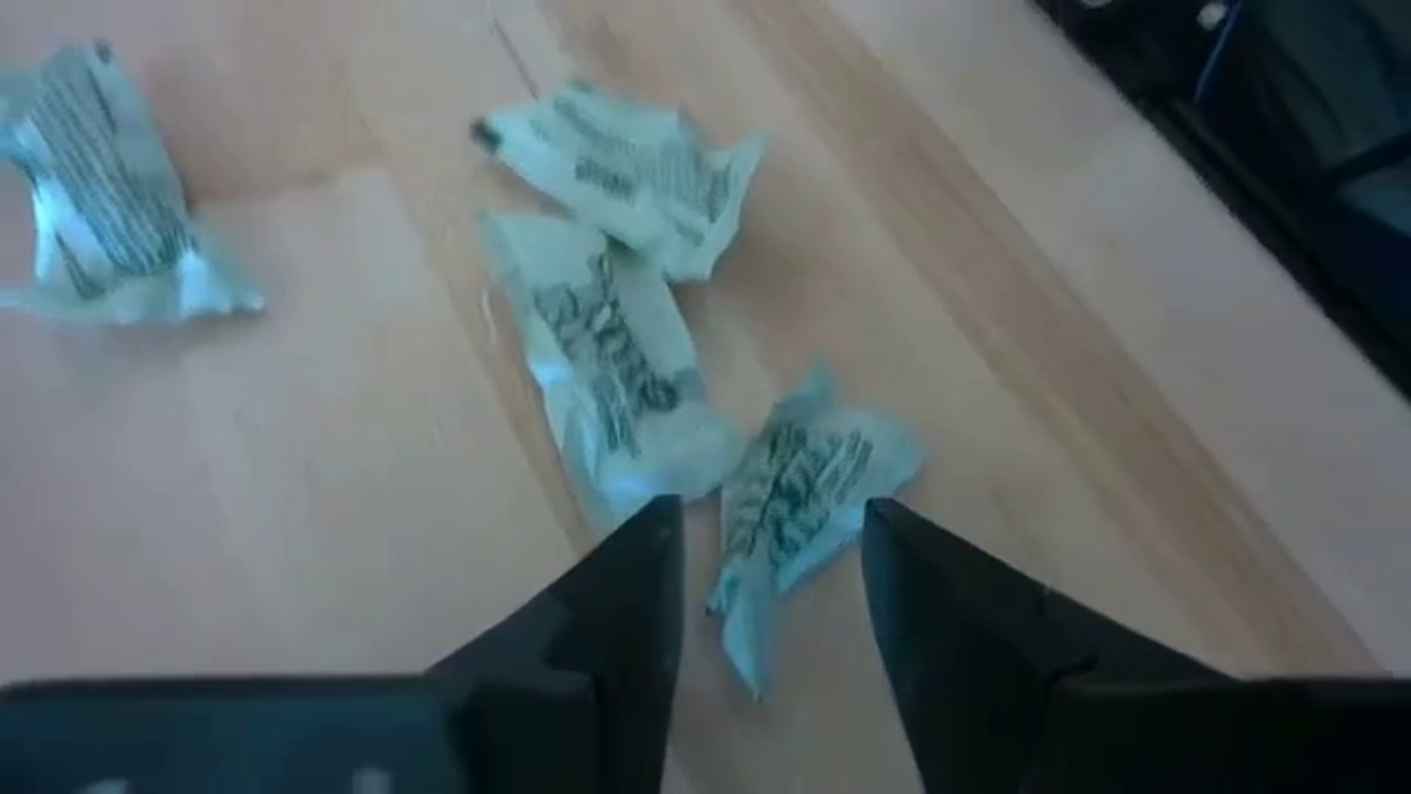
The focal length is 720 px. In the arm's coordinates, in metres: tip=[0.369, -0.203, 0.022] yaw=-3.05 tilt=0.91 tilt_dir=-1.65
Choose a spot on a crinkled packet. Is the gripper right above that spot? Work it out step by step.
Crinkled packet: at (128, 267)
Spot straight below the gripper: (776, 530)
Error right in the picture ≈ -0.101 m
Error up in the picture ≈ 0.033 m
Picture right, in the arm's axes = (cos(yaw), sin(yaw)) = (cos(-3.05), sin(-3.05)) = (-0.996, -0.091)
Picture up, in the arm's axes = (-sin(yaw), cos(yaw)) = (0.091, -0.996)
Move = error right · picture right + error up · picture up = -0.101 · (-0.996, -0.091) + 0.033 · (0.091, -0.996) = (0.104, -0.024) m
Target = tip + move = (0.369, -0.203) + (0.104, -0.024) = (0.473, -0.227) m
Distance to move = √(0.104² + (-0.024)²) = 0.107 m
Lined up (within 0.02 m)? 0.107 ≥ 0.02, so no
